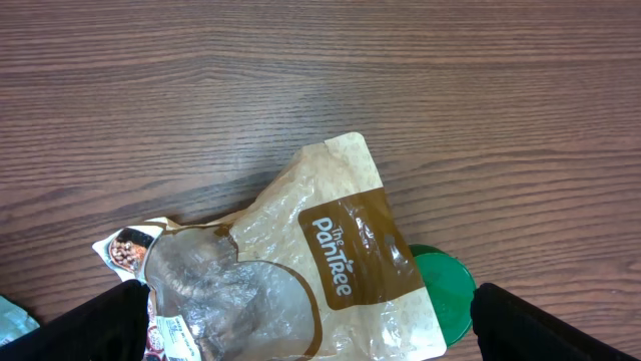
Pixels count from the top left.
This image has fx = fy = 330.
The green-lidded jar seen at <448, 280> sits 146mm from the gripper's fingertips.
